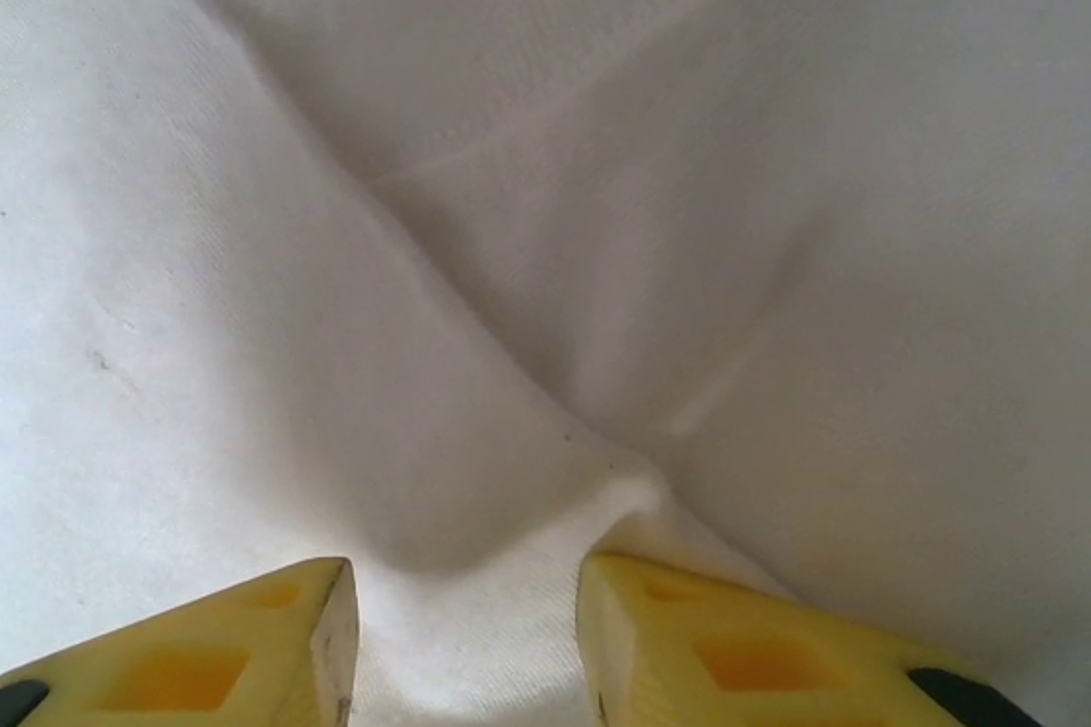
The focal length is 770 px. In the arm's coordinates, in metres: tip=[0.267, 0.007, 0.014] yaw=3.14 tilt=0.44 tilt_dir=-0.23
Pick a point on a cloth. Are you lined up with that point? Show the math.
Cloth: pixel (574, 186)
Where the gripper would land: (489, 565)
Offset right in the image ~ 0.010 m
Offset up in the image ~ 0.049 m
Image right, in the arm's axes = (cos(yaw), sin(yaw)) = (cos(3.14), sin(3.14)) = (-1.000, 0.002)
Image up, in the arm's axes = (-sin(yaw), cos(yaw)) = (-0.002, -1.000)
Move = offset right * image right + offset up * image up = 0.010 * (-1.000, 0.002) + 0.049 * (-0.002, -1.000) = (-0.010, -0.049) m
Goal = tip + move = (0.267, 0.007) + (-0.010, -0.049) = (0.257, -0.042) m
Length of the move = sqrt((-0.010)**2 + (-0.049)**2) = 0.050 m
Lined up (within 0.02 m)? 0.050 >= 0.02, so no
